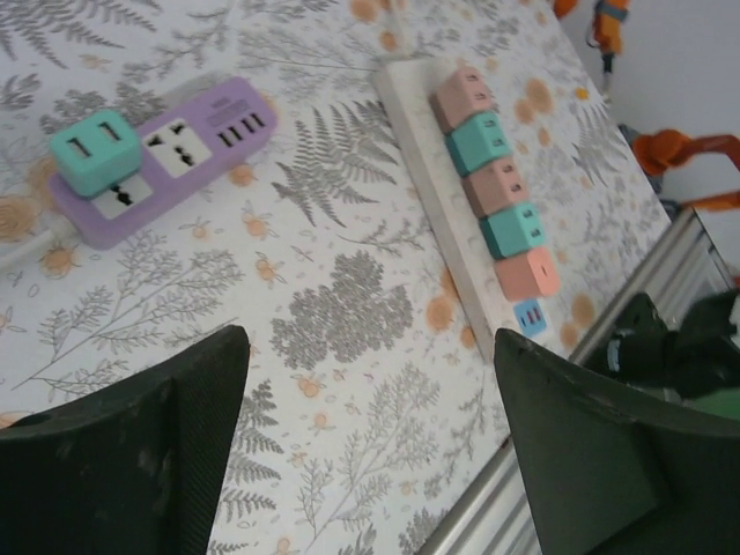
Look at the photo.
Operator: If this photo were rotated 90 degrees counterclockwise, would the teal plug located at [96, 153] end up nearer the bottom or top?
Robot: bottom
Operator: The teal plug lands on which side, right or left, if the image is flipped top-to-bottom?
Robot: left
